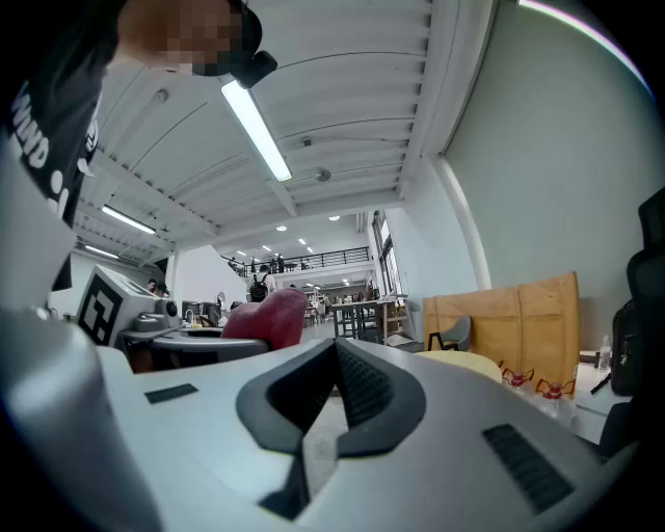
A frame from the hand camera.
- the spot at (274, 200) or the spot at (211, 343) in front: the spot at (211, 343)
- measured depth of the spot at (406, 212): 2.62 m
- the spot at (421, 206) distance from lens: 2.03 m
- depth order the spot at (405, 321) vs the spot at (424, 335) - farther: the spot at (405, 321)
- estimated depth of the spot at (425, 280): 2.24 m
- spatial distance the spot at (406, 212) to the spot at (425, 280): 1.25 m
